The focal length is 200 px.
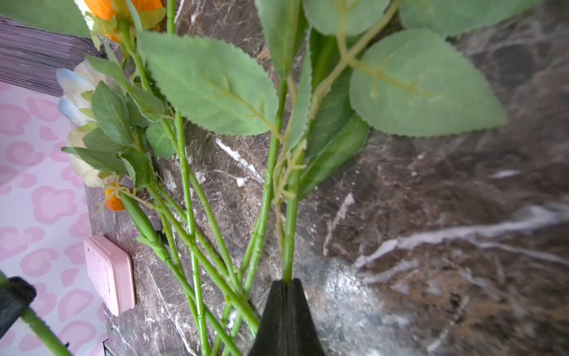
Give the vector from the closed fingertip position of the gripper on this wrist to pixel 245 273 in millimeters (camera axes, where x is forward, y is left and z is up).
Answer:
(64, 30, -20)

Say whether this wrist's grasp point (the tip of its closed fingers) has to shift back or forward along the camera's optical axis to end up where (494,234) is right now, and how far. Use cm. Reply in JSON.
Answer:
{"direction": "back", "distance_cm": 2.1}

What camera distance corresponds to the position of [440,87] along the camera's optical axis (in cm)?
7.5

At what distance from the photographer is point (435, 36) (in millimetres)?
73

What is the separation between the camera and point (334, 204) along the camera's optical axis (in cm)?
11.0

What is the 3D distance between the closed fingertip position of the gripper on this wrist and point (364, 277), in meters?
0.04

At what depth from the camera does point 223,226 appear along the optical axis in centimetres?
17.1

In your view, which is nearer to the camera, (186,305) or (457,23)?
(457,23)

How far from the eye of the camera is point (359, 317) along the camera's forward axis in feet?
0.35

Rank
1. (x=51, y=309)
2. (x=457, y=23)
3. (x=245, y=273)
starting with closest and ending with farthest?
(x=457, y=23) → (x=245, y=273) → (x=51, y=309)

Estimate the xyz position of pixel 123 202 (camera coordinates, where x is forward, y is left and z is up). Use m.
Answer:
(0.258, 0.206, -0.029)

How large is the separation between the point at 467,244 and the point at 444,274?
0.01 metres

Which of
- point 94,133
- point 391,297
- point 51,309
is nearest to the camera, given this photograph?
point 391,297

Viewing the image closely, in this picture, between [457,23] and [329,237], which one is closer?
[457,23]

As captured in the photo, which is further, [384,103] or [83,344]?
[83,344]

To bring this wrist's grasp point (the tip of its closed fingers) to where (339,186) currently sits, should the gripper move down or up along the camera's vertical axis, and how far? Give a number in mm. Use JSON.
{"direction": "up", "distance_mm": 47}

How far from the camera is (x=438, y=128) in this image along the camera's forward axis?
3.06 inches

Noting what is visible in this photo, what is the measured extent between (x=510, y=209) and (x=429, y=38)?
0.212 feet

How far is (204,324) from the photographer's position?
177 mm

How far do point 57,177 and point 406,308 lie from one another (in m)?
0.78

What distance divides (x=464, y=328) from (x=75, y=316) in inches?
30.20

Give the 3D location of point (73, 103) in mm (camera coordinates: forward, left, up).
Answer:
(220, 231, 77)

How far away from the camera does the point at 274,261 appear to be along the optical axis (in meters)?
0.14

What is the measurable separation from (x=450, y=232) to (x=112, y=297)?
1.412 ft

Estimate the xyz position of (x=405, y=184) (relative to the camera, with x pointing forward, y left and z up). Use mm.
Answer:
(89, -55, -3)

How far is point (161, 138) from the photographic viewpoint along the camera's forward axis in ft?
0.60

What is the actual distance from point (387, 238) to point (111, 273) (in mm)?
390
